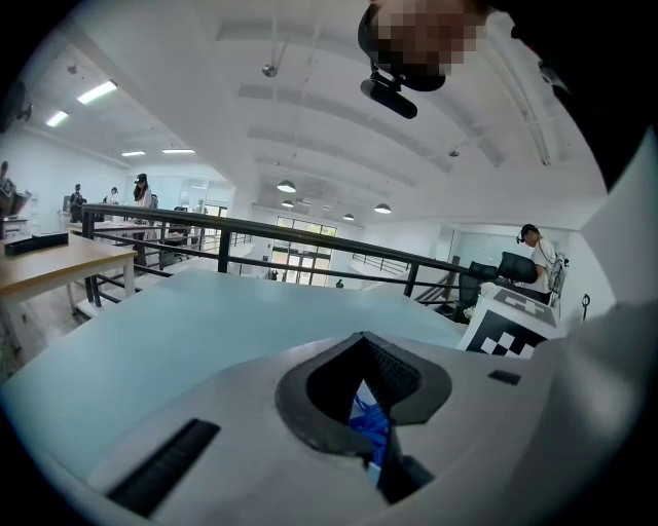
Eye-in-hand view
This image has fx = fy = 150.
The point at x=426, y=128 has a depth from the camera of 2.37 meters.
As for the point at x=436, y=165 and the point at x=319, y=210, the farther away is the point at x=319, y=210.
The straight-line distance between the point at x=431, y=210 and the point at x=415, y=318 is 5.04 meters.
From the viewpoint of this photo, the point at x=320, y=212 is 6.56 meters away.
The point at x=431, y=210 is at a depth of 4.24 meters.
